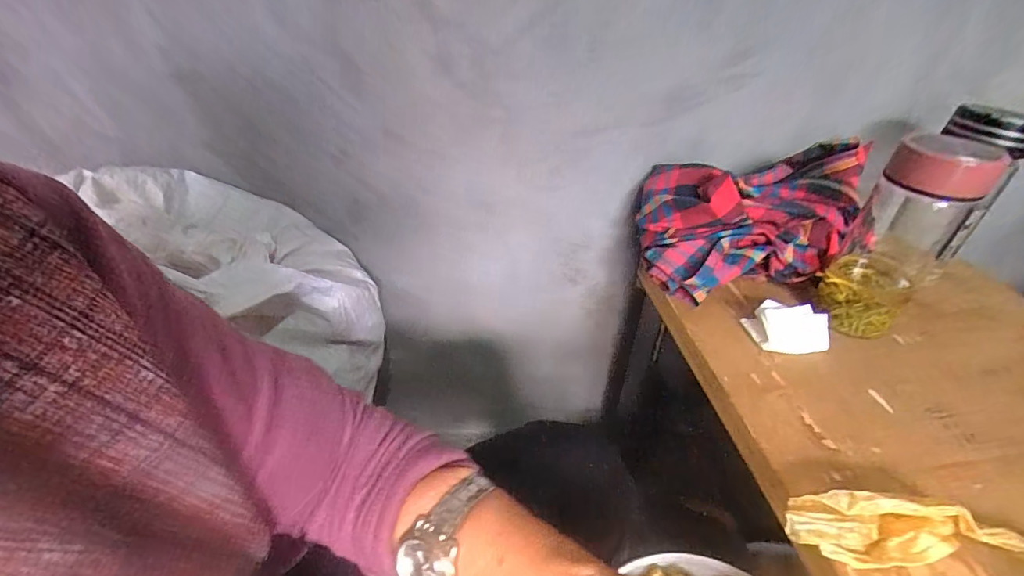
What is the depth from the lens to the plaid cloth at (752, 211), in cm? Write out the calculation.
Edge pixels: (638, 240), (861, 208)
Actual size parallel to the image plane ≈ 25.6 cm
Size in the image = √((861 - 638)² + (240 - 208)²) = 225 px
Focal length ≈ 450 px
Depth = focal length × actual size / size in the image = 450 × 25.6 / 225 = 51.2 cm
